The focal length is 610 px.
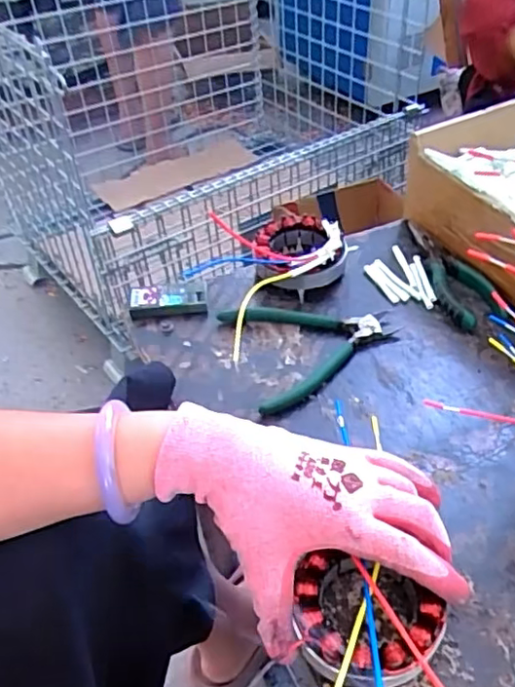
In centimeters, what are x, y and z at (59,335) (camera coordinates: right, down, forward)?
(-43.8, -1.2, 144.8)

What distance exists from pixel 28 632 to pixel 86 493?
101mm

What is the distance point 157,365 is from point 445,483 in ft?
0.763

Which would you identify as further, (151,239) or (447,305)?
(151,239)

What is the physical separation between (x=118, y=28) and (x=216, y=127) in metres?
0.424

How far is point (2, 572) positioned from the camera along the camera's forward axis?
0.364 metres

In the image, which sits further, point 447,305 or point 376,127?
point 376,127

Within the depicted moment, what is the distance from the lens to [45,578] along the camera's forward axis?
0.370m

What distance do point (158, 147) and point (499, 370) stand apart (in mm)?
1487

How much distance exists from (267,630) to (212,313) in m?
0.299

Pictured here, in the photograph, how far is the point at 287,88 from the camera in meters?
1.773

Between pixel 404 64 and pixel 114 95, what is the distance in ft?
2.460

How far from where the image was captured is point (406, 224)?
622mm

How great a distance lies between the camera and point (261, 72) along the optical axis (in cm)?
179.6

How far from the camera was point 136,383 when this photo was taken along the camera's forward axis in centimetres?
47.5

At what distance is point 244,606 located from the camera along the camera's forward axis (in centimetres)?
67.5

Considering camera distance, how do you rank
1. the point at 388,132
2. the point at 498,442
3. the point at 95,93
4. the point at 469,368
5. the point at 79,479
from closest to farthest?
the point at 79,479 → the point at 498,442 → the point at 469,368 → the point at 388,132 → the point at 95,93

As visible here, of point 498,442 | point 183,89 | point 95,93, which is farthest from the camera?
point 183,89

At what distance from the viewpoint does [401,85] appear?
138.5 cm

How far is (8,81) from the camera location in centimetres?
122.6

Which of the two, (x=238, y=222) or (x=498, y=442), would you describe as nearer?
(x=498, y=442)

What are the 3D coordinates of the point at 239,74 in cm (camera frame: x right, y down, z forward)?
(-4.3, -74.4, 181.3)

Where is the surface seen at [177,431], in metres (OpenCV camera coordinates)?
(-0.042, 0.047, 0.330)
